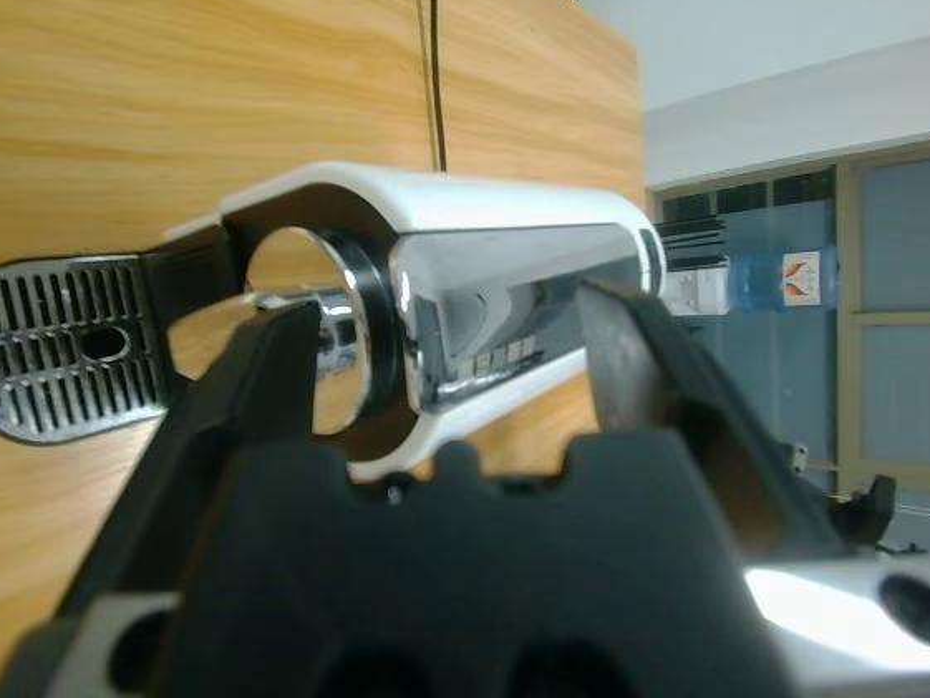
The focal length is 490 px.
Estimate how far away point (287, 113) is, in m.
0.341
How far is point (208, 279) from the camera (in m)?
0.210
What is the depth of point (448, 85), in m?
0.474
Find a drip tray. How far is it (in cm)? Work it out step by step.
Location: (57, 345)
Edge pixels: (39, 261), (81, 437)
Size in the image = sqrt((81 - 39)**2 + (437 - 261)**2) = 181 px
Actual size ~ 8.2 cm
Depth = focal length * actual size / size in the image = 490 * 8.2 / 181 = 22.2 cm
